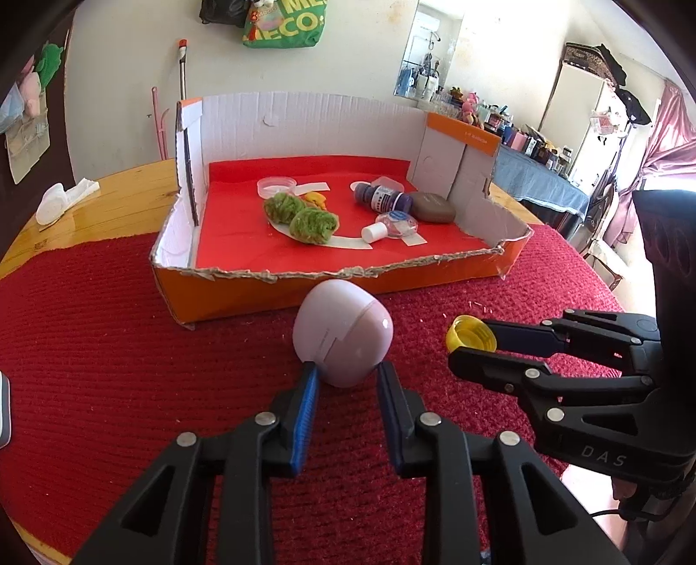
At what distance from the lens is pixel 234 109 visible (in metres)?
0.205

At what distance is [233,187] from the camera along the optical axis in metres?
0.255

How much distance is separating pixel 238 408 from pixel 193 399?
0.025 metres

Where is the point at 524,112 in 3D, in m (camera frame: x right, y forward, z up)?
(1.263, 1.233, 1.361)

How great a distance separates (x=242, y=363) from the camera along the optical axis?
5.20 inches

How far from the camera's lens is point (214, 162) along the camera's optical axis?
0.775ft

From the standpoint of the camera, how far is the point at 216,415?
110mm

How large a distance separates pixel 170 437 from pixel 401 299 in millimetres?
167

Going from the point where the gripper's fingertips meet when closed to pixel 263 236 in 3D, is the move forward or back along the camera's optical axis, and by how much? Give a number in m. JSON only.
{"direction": "forward", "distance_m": 0.070}

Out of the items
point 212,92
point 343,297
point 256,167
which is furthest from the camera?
point 212,92

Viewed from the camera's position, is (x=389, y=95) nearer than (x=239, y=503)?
No

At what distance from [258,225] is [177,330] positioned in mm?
114

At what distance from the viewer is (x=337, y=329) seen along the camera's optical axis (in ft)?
0.363

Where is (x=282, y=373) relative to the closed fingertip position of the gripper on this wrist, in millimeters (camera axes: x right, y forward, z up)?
(-34, 2, -3)

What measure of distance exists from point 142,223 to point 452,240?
1.029 ft

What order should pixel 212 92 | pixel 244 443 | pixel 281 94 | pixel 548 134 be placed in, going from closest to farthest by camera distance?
1. pixel 244 443
2. pixel 281 94
3. pixel 212 92
4. pixel 548 134

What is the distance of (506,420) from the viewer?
0.431 feet

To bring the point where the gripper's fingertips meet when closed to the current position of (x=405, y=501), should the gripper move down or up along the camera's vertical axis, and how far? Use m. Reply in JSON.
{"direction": "down", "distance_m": 0.059}

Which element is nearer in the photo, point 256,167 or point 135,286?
point 135,286

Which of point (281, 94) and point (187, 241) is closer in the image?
point (187, 241)

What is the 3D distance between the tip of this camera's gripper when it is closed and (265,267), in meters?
0.092

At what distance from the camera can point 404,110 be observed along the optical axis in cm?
26.4

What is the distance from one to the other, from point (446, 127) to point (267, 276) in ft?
0.935

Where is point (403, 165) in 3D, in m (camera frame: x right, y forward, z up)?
(0.074, 0.322, 0.185)

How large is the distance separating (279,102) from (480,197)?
23.7 centimetres

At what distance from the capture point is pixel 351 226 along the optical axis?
0.232 meters

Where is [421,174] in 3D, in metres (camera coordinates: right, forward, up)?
(0.098, 0.318, 0.171)
